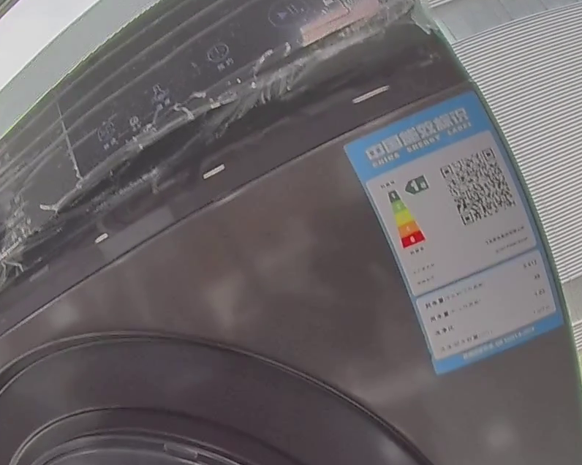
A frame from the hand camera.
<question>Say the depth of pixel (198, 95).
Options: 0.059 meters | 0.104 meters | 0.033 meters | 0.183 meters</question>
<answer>0.183 meters</answer>
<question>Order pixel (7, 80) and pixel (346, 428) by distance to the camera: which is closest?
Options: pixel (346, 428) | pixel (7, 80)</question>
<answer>pixel (346, 428)</answer>
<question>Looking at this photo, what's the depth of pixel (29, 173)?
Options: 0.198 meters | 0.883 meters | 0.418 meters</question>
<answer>0.198 meters</answer>
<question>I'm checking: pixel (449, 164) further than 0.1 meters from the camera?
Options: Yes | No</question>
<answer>Yes</answer>
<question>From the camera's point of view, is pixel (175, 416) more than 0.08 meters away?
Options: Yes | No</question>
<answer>Yes</answer>
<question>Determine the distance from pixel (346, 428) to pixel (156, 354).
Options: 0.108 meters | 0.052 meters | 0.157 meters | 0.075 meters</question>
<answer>0.108 meters</answer>
